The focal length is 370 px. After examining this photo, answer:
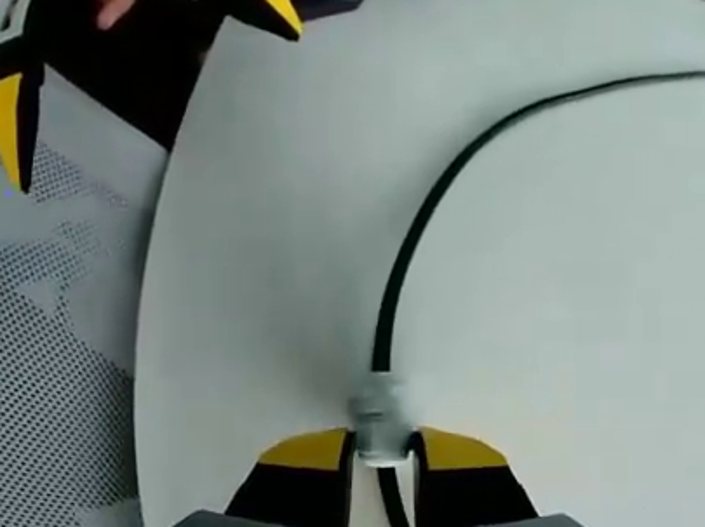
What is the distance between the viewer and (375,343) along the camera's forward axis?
5.27 inches

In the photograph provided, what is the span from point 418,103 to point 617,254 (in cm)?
14.3

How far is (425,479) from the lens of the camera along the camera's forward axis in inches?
3.05

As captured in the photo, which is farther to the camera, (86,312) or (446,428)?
(86,312)

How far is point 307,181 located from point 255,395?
0.110m

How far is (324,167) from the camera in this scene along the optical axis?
19.3cm

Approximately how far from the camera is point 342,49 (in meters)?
0.259

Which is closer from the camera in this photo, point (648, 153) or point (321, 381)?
point (321, 381)

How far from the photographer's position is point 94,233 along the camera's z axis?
0.641 feet

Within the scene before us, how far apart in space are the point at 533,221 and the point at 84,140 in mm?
279

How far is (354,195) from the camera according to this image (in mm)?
179

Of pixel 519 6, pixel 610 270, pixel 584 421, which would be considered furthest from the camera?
pixel 519 6

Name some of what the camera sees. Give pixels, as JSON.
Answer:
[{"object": "cable gland", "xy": [375, 414]}]

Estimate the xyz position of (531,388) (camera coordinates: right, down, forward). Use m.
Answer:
(0.066, 0.047, 0.120)

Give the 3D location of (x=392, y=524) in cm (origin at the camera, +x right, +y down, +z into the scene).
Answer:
(1.3, 9.1, 10.5)

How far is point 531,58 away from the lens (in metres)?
0.218

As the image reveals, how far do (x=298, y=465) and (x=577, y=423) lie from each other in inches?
3.95

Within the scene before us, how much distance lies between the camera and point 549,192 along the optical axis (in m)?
0.160
